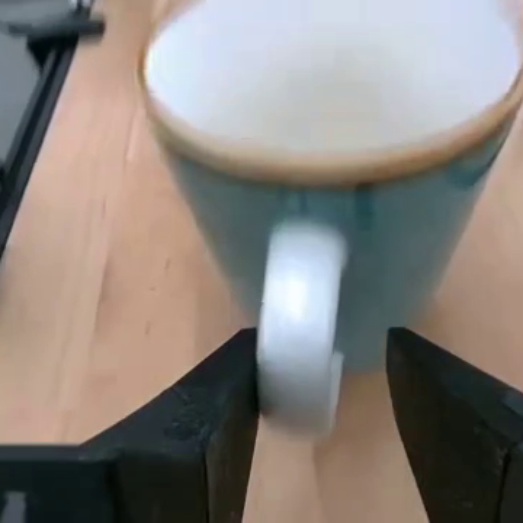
The teal mug located at <330, 189> lies roughly 4 centimeters from the fingertips.
